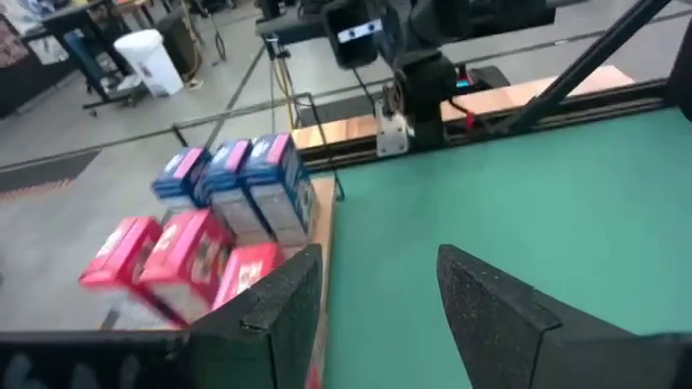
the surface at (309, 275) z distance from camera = 3.3 in.
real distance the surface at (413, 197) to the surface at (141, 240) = 13.5 in.
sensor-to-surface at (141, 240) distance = 12.9 in.
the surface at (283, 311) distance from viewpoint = 2.6 in.
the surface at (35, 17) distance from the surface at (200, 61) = 59.3 in.
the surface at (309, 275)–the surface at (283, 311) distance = 0.8 in.
